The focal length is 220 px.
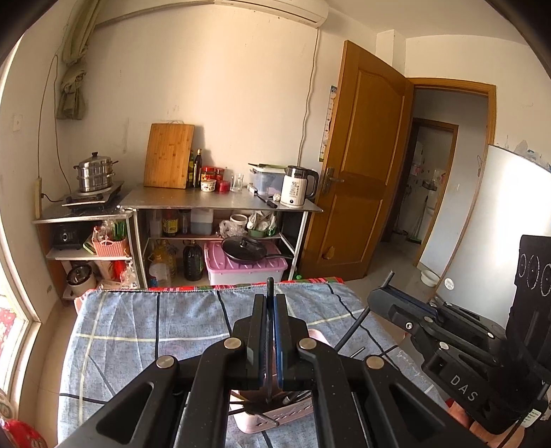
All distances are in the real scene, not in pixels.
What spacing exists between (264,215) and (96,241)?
1150mm

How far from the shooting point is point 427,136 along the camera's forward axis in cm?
259.2

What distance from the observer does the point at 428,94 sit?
2.08 metres

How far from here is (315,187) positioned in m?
1.30

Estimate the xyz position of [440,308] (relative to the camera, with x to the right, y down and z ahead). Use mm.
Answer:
(128, 61, 121)

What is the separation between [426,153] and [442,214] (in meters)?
1.35

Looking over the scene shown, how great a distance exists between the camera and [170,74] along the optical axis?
42.79 inches

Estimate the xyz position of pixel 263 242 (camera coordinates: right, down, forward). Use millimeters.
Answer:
(-92, 137, 1616)

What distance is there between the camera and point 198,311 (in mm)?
458

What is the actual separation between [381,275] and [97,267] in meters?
2.67

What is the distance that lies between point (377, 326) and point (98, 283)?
1.67m

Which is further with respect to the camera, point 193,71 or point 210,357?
point 193,71

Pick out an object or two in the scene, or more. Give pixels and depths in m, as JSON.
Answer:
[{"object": "blue checked cloth", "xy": [133, 332], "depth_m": 0.349}, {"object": "cutting board", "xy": [168, 156], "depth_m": 1.266}, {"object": "wooden door", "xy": [366, 166], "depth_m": 1.486}, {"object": "metal shelf", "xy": [221, 205], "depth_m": 1.164}, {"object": "pink utensil holder", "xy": [248, 423], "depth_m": 0.208}, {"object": "kettle", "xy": [295, 187], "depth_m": 1.253}]

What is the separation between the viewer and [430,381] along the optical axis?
312 mm

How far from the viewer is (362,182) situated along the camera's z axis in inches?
60.31

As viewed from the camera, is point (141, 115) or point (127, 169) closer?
point (141, 115)

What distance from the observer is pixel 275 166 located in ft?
4.74

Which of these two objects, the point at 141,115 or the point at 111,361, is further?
the point at 141,115
